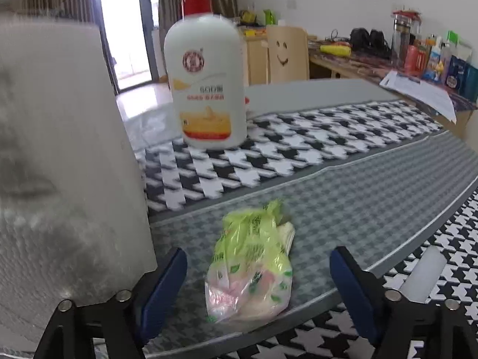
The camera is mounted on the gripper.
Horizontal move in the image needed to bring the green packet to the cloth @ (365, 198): right.
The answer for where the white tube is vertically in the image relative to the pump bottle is down.
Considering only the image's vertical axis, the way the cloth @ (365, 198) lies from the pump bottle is down.
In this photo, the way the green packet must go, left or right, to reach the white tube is right.
